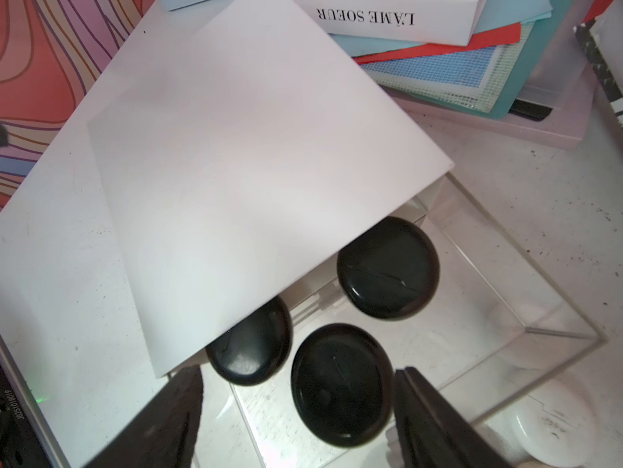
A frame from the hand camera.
**Pixel [607, 84] or the white drawer cabinet at [224, 162], farther from camera? Tell me briefly.**
Pixel [607, 84] is farther.

**Looking at this photo, what's the depth of pixel [16, 187] (mm)? Tell me briefly.**
Looks like 420 millimeters.

**Range to pixel [454, 24] (mm)? Tell me briefly.**
Its depth is about 228 millimeters.

**Range to pixel [212, 274] (mm)? Tell me briefly.**
Close to 124 millimeters.

**Estimate the distance that separates the white drawer cabinet at [224, 162] and pixel [16, 187]. Report lengths in mm. Tell me briefly.**
Straight line: 530 millimeters.

**Now find how far pixel [442, 436] is from pixel [607, 84]. Report lengths in mm. Tell me briefly.**
~283 millimeters

**does pixel [368, 401] sit closer to the lens than pixel [442, 436] does**
No

**If I'm looking through this camera, how far away is pixel [511, 48] (mm)? Tell me briefly.**
Its depth is about 228 millimeters.

